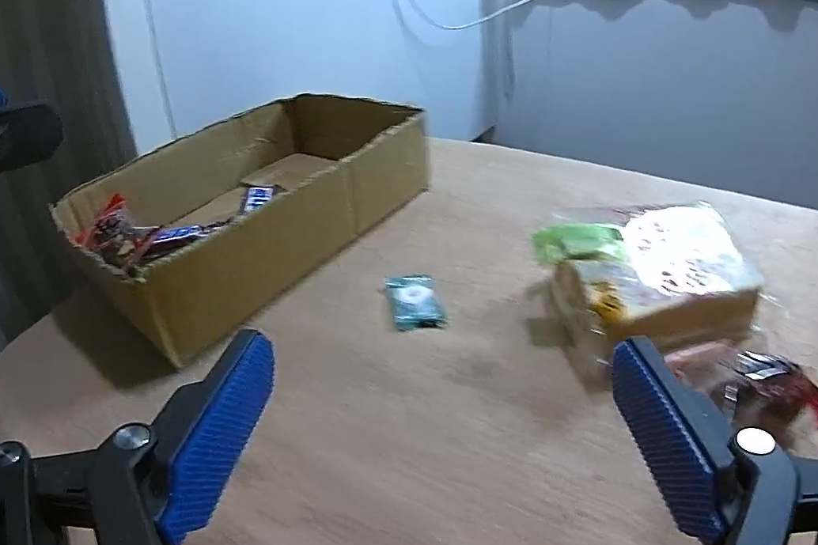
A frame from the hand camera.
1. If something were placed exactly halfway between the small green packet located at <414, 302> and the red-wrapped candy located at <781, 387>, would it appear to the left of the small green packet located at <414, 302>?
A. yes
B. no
B.
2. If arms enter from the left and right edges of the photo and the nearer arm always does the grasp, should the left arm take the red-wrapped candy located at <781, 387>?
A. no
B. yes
A.
